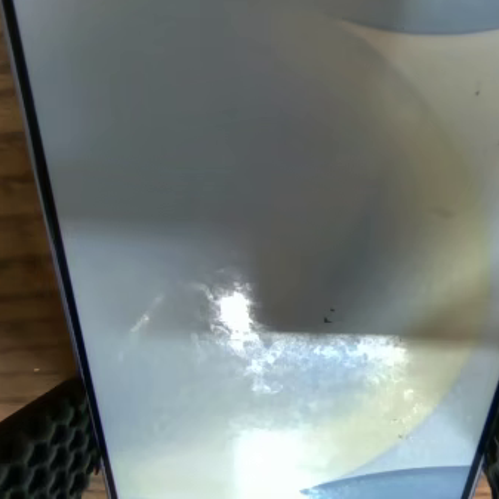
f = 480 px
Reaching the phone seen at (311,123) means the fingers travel 0.006 m to the right, 0.056 m up and 0.004 m back.
